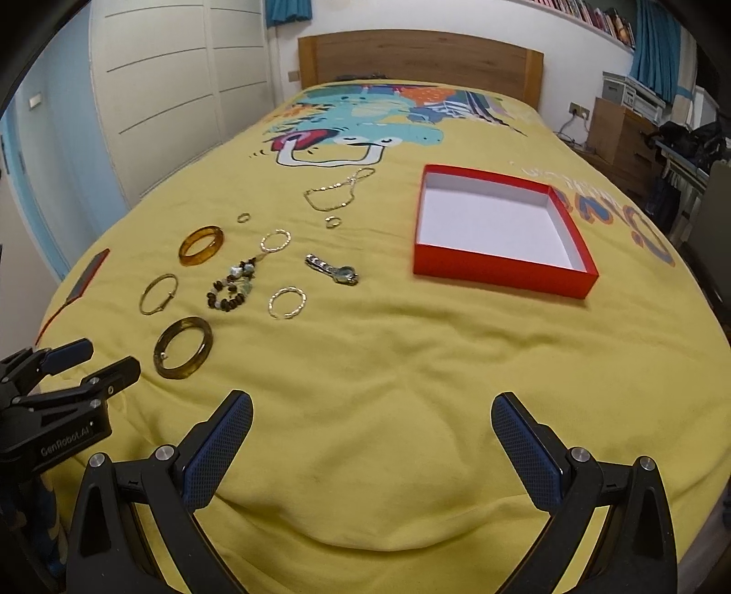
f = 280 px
**depth from camera for the point at (575, 326)
[A] 0.227 m
[B] 0.121 m**
[A] 0.227 m

**Say how far the point at (386, 320) is from the point at (476, 358).
[A] 0.084 m
[B] 0.133 m**
[A] 0.084 m

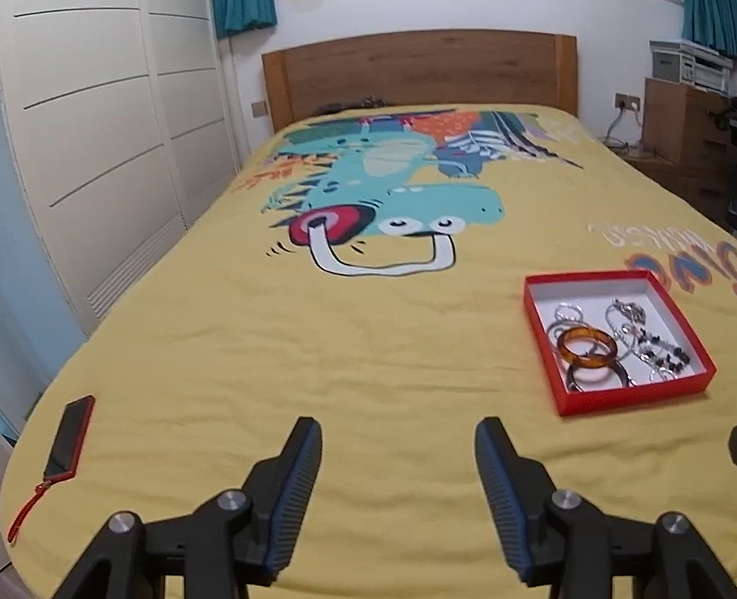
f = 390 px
**depth from camera for the point at (673, 411)
[A] 0.307 m
[B] 0.152 m**
[A] 0.307 m

**Say how far the point at (246, 509) is from the point at (360, 590).
[A] 0.256 m
[B] 0.477 m
[C] 1.658 m
[D] 0.889 m**
[A] 0.256 m

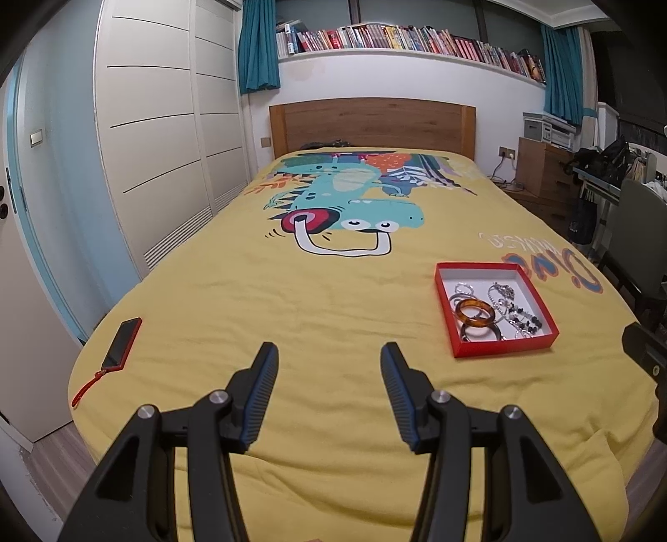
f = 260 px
**depth from camera for the point at (198, 213)
[A] 5.869 m
[B] 1.314 m
[C] 2.777 m
[D] 0.622 m**
[B] 1.314 m

**Say how far the point at (406, 171) is from the point at (200, 463).
[A] 2.803 m
[B] 1.491 m**
[B] 1.491 m

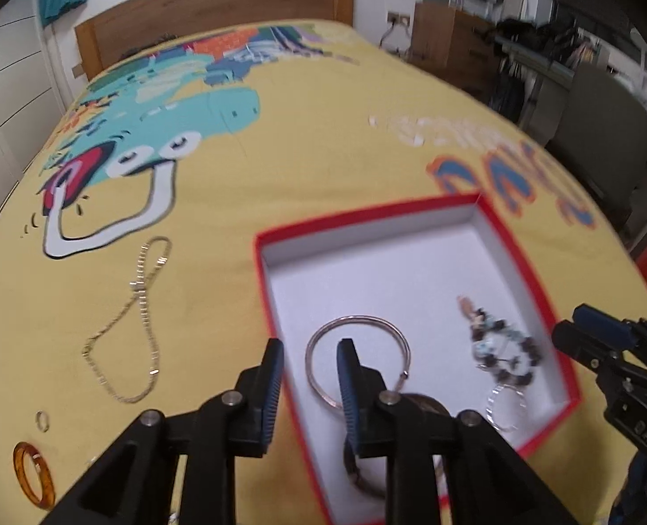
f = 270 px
**depth from camera for the point at (182, 373)
[A] 0.053 m
[B] 0.284 m
[C] 0.093 m
[D] 0.162 m**
[D] 0.162 m

**Say how far the point at (307, 401) is from the point at (506, 175).
[A] 0.794 m
[B] 0.381 m
[C] 0.183 m**
[B] 0.381 m

